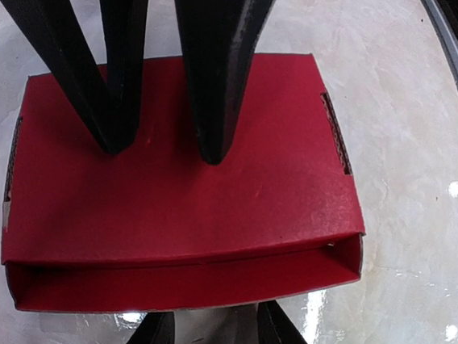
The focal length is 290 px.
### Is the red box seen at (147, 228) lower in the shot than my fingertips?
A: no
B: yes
A

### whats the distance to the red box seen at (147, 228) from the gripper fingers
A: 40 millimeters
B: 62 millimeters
A

